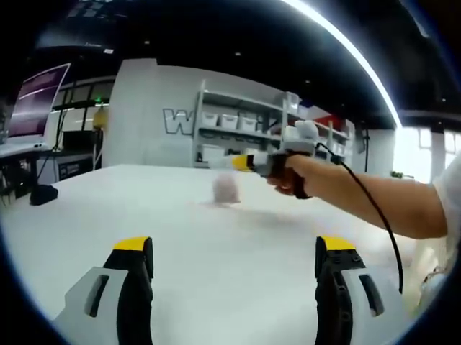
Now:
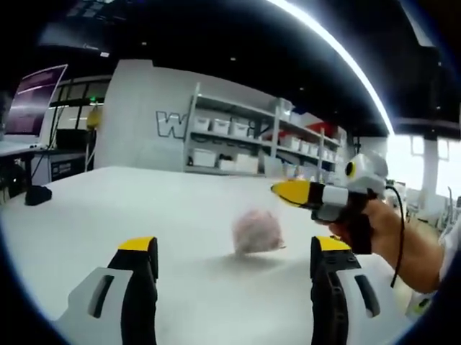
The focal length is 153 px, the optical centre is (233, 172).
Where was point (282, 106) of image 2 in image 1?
[289, 99]
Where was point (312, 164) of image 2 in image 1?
[321, 158]
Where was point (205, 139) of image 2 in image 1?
[213, 135]
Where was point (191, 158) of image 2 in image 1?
[200, 154]
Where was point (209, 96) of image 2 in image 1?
[215, 92]
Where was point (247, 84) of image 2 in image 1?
[253, 79]
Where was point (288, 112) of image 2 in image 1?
[295, 105]
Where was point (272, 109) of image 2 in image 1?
[280, 103]
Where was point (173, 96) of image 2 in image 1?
[179, 93]
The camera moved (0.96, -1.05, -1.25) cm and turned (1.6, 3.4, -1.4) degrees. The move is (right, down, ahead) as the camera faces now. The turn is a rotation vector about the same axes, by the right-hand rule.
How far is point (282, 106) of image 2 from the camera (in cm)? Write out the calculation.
Same point in image 1: (289, 99)
Lens distortion: too large to triangulate
Depth ~ 294.6 cm
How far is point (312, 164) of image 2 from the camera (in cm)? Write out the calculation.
Same point in image 1: (321, 158)
Lens distortion: too large to triangulate
Depth ~ 353.4 cm
